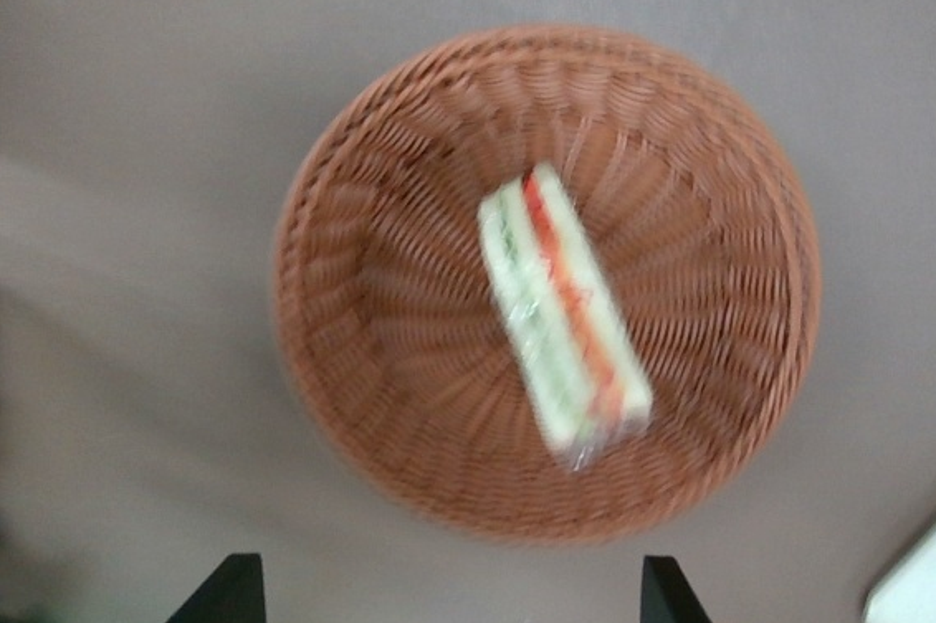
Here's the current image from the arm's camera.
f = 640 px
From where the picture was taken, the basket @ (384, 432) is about 40.4 centimetres away.
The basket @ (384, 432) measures 28.9 centimetres across.
